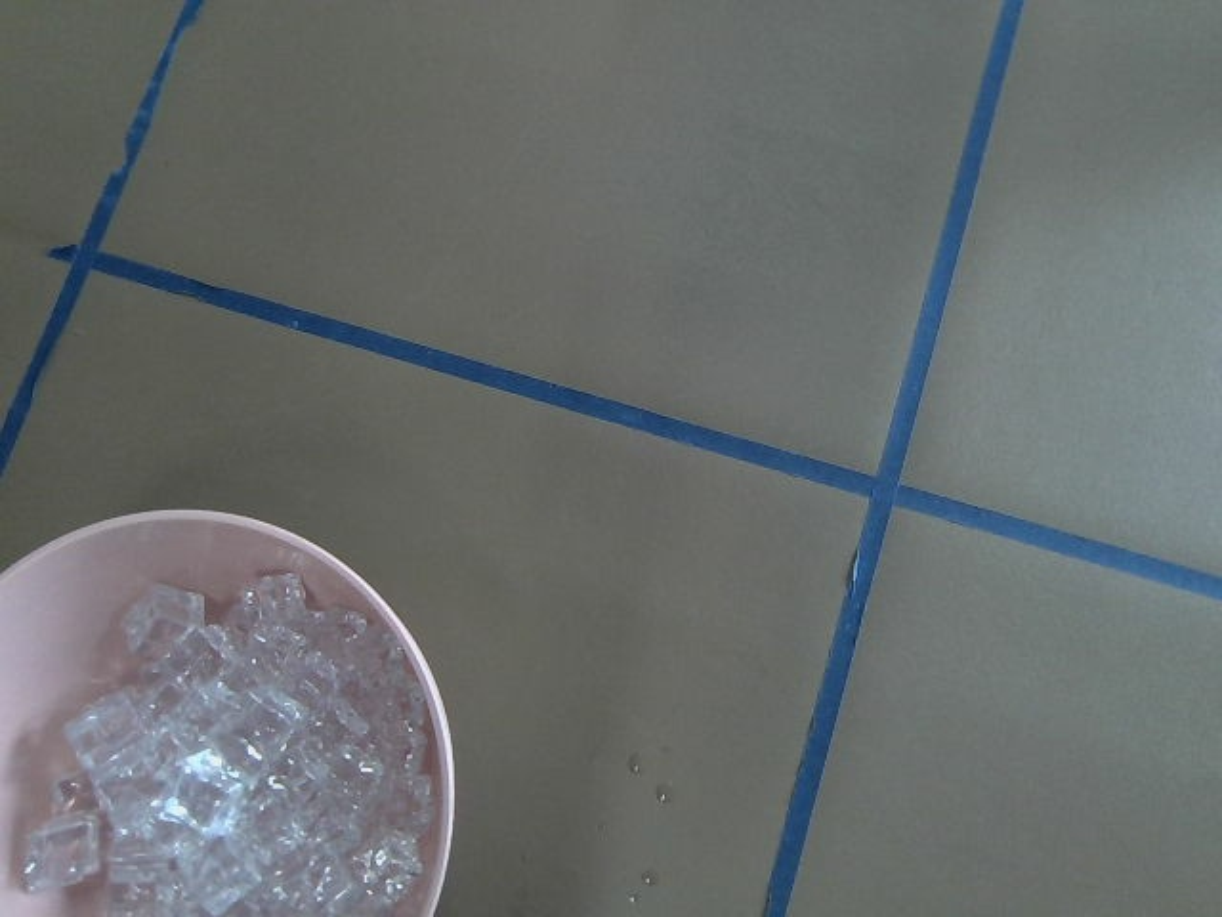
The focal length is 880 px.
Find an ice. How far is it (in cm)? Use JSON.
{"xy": [62, 854], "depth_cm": 34.5}
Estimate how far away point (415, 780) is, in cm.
35.6
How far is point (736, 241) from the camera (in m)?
0.427
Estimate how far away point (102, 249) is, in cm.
43.6
